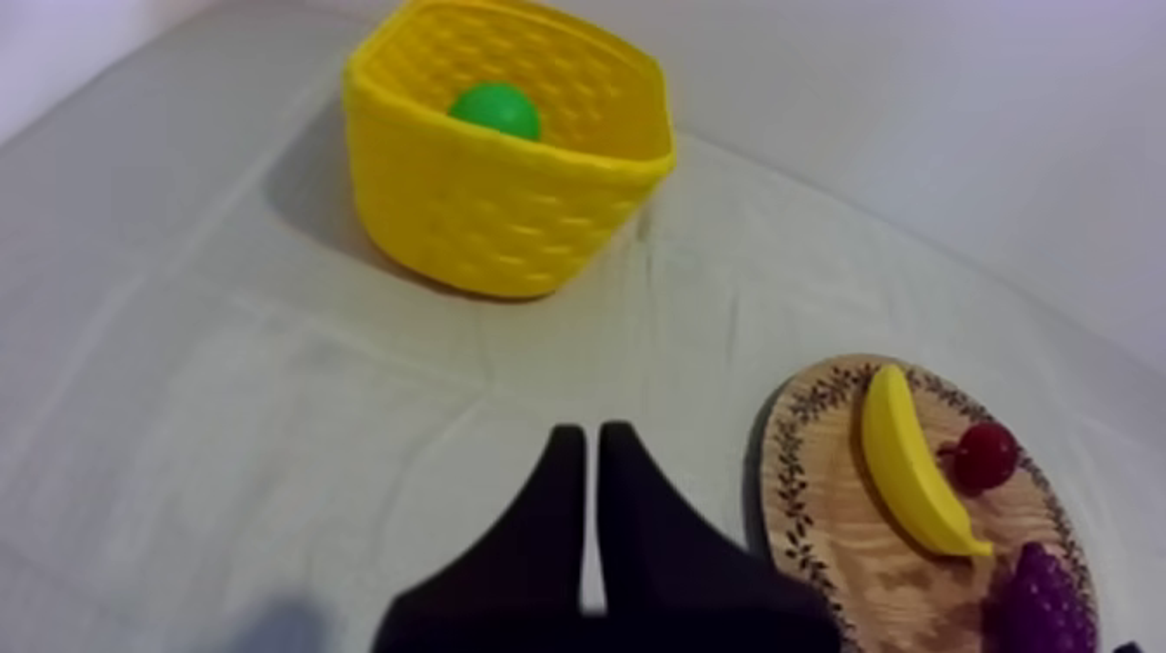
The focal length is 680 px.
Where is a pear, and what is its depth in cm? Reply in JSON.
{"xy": [498, 108], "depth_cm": 45.3}
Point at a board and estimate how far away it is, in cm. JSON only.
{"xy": [823, 509], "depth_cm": 37.8}
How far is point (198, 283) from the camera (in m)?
0.346
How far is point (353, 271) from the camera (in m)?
0.396
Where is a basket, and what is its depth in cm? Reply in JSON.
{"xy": [488, 217], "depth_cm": 35.9}
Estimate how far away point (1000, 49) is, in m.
0.569
